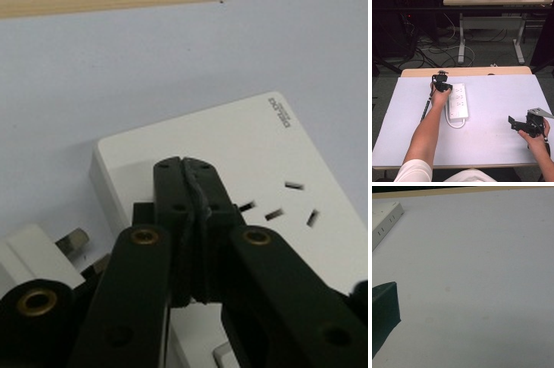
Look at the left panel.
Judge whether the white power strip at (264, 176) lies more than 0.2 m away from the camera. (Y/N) N
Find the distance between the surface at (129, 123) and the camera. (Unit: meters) 0.149 m
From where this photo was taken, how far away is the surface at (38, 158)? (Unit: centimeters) 13.1 cm
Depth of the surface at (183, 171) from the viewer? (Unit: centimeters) 9.7 cm
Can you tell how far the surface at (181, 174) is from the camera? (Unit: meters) 0.095 m
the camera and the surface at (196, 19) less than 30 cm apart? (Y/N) Y
